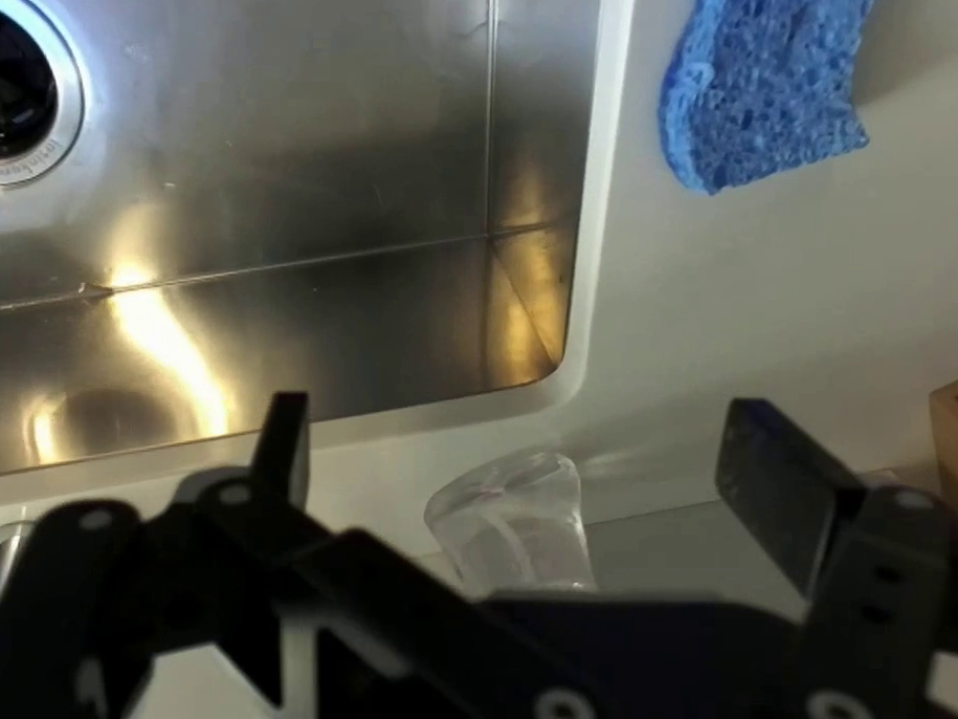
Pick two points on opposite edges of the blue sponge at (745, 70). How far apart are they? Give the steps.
Physical span ≈ 6.2 cm
Opposite edges: (673, 59), (850, 86)
Span in pixels = √((850 − 673)² + (86 − 59)²) = 179 px
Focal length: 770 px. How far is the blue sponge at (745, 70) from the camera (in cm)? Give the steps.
Distance from the camera = focal length × physical span / span in pixels = 770 × 6.2 / 179 = 26.7 cm
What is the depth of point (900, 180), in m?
0.320
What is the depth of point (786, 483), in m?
0.135
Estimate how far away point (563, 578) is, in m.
0.357
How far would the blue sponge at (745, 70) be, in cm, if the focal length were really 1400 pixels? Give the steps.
Distance from the camera = focal length × physical span / span in pixels = 1400 × 6.2 / 179 = 48.5 cm
